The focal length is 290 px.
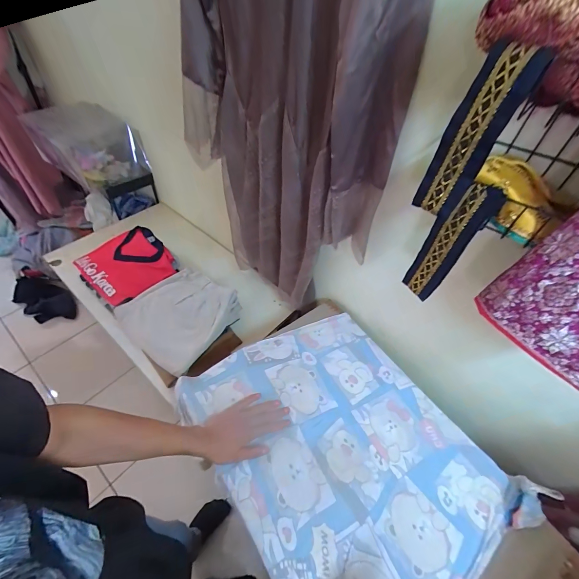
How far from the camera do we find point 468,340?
0.79 metres

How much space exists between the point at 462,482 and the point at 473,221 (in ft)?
1.77

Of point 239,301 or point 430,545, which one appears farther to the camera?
point 239,301

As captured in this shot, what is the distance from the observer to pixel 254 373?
699 millimetres

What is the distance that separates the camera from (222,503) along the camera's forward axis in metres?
1.24

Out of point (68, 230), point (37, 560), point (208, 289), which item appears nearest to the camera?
point (37, 560)

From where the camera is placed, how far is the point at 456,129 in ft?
1.03

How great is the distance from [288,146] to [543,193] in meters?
0.42

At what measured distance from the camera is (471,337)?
78.8cm

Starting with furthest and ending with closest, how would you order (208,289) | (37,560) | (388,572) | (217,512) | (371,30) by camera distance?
(217,512), (208,289), (388,572), (371,30), (37,560)

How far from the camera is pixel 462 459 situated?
612mm

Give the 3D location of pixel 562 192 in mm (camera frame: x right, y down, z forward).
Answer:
(365, -130, 387)

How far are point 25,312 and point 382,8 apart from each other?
2.25 metres

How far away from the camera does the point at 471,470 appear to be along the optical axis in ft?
1.97

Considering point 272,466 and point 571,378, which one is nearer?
point 571,378

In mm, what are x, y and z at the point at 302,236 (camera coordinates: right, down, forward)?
(34, -134, 734)

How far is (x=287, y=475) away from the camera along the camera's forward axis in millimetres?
572

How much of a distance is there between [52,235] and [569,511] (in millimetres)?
2600

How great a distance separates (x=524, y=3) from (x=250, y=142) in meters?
0.56

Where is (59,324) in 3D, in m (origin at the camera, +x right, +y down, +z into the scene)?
(-1.424, 0.216, 1.790)

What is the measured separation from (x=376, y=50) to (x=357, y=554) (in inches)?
30.90

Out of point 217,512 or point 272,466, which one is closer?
point 272,466

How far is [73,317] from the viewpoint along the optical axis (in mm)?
1780
